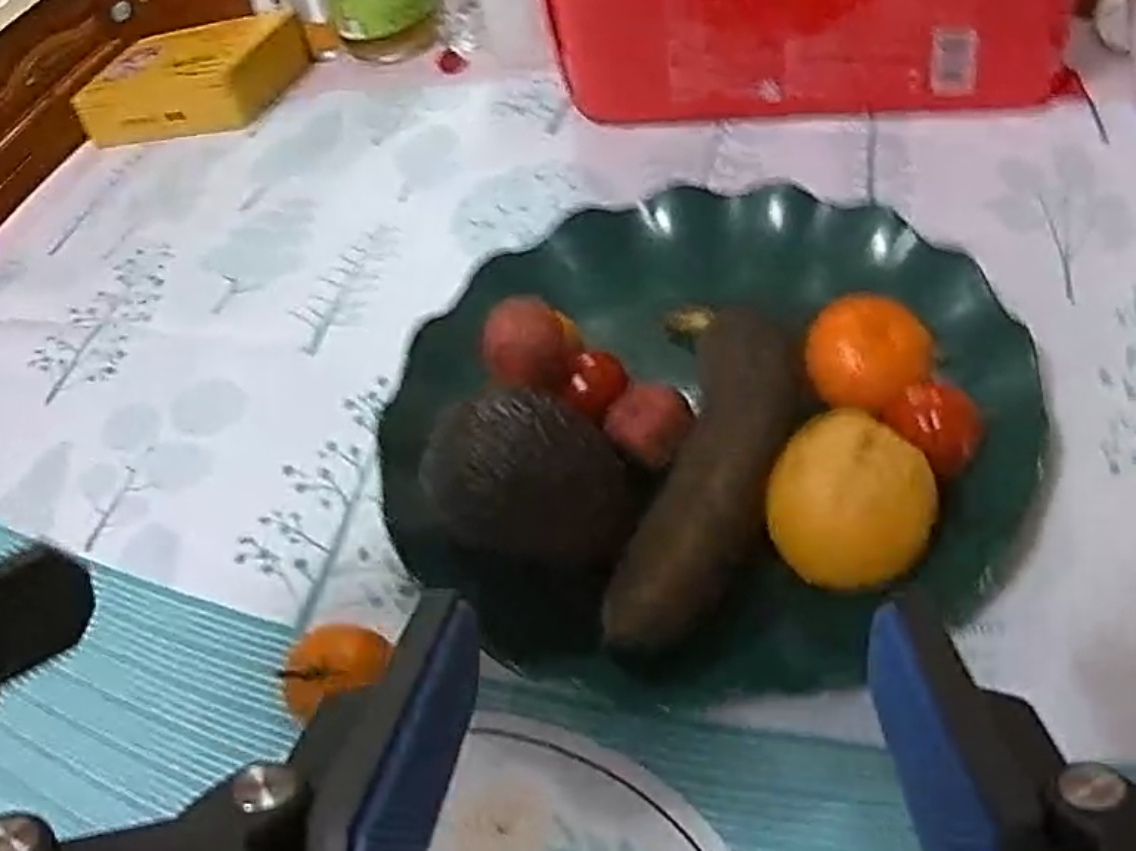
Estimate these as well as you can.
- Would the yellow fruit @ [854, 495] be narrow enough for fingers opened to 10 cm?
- Yep
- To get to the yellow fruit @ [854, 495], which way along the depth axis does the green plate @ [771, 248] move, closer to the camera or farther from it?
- Closer
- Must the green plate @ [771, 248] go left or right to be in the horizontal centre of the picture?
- Left
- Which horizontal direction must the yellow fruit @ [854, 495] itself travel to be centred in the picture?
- Left
